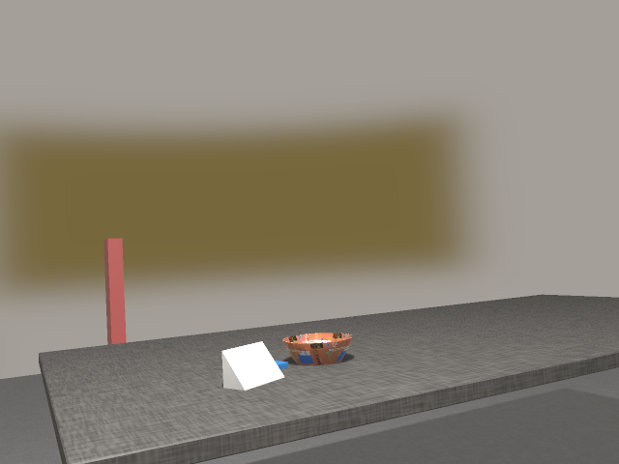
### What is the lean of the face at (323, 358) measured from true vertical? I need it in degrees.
~33 degrees

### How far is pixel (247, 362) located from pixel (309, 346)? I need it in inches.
~6.2 in

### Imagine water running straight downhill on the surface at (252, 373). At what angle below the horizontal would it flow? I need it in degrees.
~52 degrees

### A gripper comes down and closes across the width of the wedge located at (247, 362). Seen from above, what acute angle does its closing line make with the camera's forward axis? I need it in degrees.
~54 degrees

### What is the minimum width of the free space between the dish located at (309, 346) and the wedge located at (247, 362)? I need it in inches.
~3.1 in

